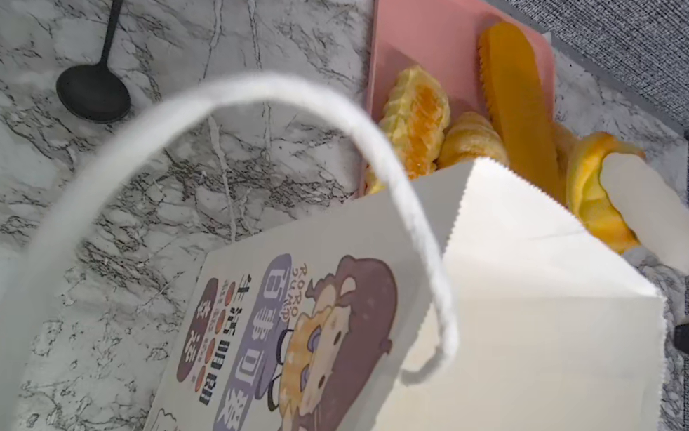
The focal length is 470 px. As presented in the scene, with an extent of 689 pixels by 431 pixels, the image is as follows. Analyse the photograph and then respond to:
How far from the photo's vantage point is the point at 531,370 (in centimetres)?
21.3

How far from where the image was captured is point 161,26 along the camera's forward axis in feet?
1.24

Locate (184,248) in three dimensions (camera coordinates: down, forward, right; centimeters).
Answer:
(2.5, 35.7, -12.7)

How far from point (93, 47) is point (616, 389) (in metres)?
0.38

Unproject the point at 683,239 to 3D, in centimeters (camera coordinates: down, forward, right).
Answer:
(1.6, 32.9, 21.5)

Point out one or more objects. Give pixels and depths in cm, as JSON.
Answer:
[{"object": "paper bag", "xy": [513, 404], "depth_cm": 21.3}, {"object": "black spoon", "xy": [95, 93], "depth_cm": 32.7}]

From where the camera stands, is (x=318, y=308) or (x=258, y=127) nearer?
(x=318, y=308)

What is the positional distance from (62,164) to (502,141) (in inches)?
15.02

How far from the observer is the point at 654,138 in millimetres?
763

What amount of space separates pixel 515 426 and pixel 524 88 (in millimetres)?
386

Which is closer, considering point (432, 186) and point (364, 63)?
point (432, 186)

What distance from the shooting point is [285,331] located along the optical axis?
0.637ft

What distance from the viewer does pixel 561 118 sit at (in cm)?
64.8

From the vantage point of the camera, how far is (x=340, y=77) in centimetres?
47.0

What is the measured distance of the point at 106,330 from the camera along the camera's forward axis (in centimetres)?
31.6

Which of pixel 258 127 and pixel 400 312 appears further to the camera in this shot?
pixel 258 127

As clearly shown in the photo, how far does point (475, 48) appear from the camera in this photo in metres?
0.56
